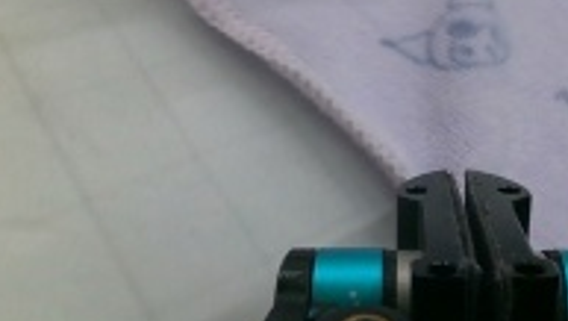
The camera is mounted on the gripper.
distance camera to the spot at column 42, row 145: 12.2 cm
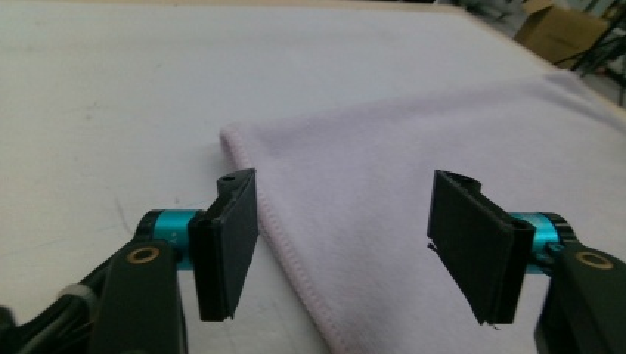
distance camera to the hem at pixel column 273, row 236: 14.0 cm
